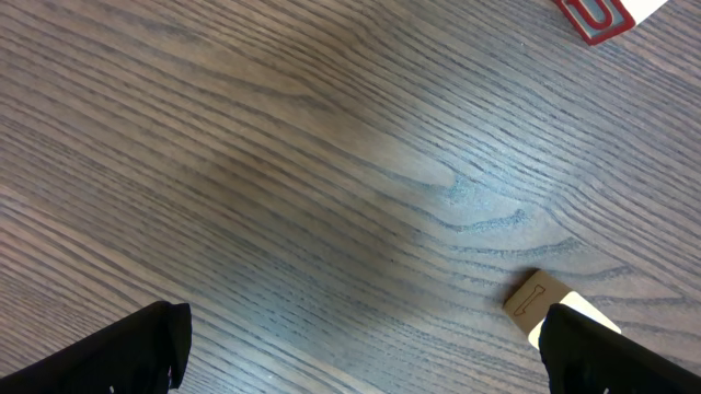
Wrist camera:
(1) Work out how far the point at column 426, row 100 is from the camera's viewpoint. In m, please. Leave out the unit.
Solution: 0.180
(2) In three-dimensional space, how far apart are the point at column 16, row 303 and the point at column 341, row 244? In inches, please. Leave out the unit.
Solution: 7.6
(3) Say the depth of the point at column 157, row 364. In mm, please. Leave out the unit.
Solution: 84
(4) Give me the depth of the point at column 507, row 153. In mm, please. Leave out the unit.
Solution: 180
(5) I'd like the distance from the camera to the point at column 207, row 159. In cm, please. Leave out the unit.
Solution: 18.9
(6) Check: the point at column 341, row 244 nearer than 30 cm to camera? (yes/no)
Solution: Yes.
